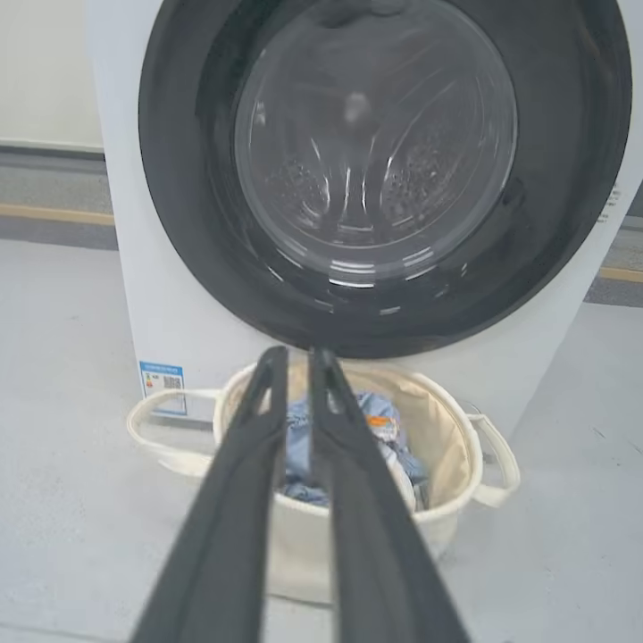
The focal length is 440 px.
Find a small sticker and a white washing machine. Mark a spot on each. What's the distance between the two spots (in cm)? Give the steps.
Small sticker: pixel (161, 376), depth ≈ 68.5 cm
White washing machine: pixel (379, 153), depth ≈ 49.0 cm
Offset across the image ≈ 41.9 cm
Depth offset = 68.5 - 49.0 = 19.5 cm
Distance = √(offset across the image² + depth offset²) = √(41.9² + 19.5²) = 46.2 cm
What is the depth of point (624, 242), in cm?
130.4
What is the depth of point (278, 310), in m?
0.557
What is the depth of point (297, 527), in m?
0.441
